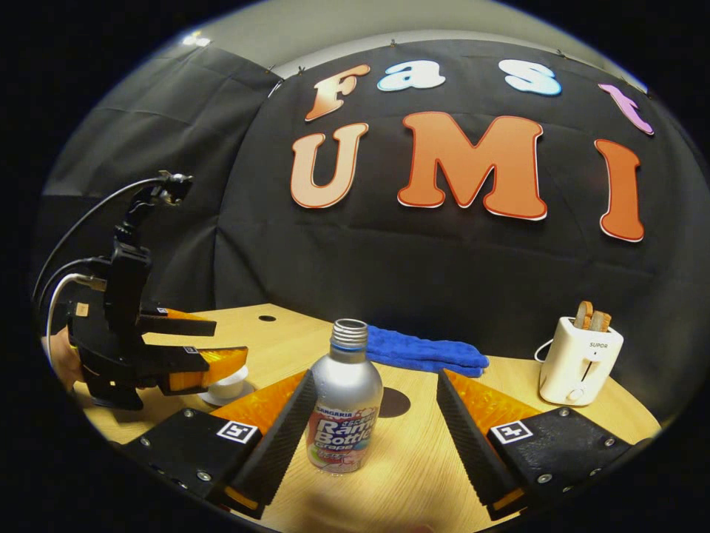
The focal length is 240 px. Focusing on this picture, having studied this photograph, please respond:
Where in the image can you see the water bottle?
(345, 407)

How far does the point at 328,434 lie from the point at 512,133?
2.324ft

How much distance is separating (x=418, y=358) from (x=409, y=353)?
0.075 ft

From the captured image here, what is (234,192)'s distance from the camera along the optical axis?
2.966 ft

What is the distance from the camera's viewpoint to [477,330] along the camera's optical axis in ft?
1.590

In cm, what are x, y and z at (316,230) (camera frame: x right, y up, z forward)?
(-11.5, 11.9, 68.7)

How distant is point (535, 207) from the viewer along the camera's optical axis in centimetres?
39.4

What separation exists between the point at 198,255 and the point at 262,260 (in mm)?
332

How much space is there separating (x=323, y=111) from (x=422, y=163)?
19.58 inches

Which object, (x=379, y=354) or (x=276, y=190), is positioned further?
(x=276, y=190)

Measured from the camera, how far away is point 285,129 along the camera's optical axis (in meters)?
0.788

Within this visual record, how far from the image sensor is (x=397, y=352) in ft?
1.431

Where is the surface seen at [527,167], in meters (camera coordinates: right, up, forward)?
(0.386, 0.263, 0.393)

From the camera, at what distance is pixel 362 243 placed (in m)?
0.608

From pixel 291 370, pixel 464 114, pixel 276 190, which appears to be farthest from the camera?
pixel 276 190

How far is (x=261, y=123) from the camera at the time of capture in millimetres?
876

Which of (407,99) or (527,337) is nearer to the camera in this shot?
(527,337)

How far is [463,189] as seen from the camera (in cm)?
46.7
